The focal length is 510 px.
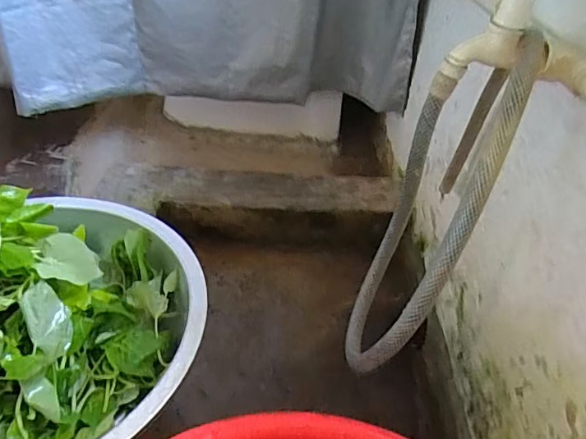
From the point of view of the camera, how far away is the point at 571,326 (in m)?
0.446

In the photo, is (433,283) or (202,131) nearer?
(433,283)

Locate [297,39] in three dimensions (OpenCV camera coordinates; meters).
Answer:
(0.007, -0.352, 0.981)

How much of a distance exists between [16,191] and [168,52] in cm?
53.6

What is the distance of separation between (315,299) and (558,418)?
0.524 m

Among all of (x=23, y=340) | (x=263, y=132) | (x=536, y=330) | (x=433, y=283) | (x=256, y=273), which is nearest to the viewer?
(x=433, y=283)

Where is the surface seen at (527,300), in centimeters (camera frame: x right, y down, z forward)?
(23.4, 8.1, 52.4)

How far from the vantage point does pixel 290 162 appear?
4.452 ft

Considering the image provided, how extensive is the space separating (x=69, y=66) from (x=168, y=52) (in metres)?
0.204

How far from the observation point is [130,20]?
3.264ft

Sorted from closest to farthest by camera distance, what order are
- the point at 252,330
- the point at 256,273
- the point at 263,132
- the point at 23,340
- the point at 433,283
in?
1. the point at 433,283
2. the point at 23,340
3. the point at 252,330
4. the point at 256,273
5. the point at 263,132

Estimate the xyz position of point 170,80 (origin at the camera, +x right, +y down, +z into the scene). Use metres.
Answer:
(-0.271, -0.308, 1.096)

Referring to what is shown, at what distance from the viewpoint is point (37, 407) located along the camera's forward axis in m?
0.517

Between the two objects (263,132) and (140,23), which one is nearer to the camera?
(140,23)

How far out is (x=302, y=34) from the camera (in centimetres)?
97.1

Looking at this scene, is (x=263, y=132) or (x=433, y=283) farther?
(x=263, y=132)

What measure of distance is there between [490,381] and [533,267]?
16.3cm

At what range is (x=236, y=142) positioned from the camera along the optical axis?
1328 millimetres

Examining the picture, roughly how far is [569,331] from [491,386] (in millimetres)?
179

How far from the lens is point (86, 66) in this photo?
3.345 ft

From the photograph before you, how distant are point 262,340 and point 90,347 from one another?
0.326 m

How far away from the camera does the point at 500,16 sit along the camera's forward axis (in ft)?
1.356

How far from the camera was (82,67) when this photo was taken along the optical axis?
3.342 feet
